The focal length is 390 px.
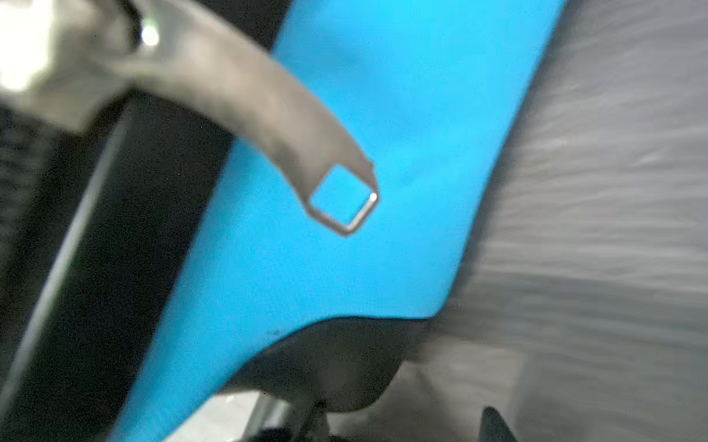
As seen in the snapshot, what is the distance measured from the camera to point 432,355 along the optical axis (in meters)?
0.122

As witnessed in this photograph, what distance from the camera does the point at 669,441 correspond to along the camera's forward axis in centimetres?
7.6

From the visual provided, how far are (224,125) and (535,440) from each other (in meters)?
0.098

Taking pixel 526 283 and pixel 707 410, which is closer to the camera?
pixel 707 410

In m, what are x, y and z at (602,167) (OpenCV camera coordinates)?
(0.067, -0.013, 0.096)

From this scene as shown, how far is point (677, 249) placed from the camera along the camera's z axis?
0.266 feet

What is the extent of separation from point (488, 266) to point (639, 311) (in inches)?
1.60

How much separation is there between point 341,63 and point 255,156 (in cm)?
2.2

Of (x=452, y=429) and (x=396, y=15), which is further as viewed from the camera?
(x=452, y=429)

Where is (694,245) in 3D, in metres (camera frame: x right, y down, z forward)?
(0.077, 0.005, 0.079)

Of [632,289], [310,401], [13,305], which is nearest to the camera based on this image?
[13,305]

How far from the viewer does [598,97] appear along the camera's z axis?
3.95 inches

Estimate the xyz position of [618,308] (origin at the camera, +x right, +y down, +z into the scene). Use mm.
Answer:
(64, 20, 88)

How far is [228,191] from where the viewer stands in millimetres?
68

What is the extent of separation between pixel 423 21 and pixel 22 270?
0.074 m

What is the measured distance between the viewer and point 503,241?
113 millimetres

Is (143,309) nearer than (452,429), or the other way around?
(143,309)

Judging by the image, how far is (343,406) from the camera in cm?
11.3

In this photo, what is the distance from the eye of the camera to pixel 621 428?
3.26 inches

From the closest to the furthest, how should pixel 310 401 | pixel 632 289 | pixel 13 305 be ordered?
pixel 13 305 → pixel 632 289 → pixel 310 401

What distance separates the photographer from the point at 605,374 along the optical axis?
0.286 ft

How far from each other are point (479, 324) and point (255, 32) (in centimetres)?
9.2

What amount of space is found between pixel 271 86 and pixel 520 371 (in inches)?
3.57
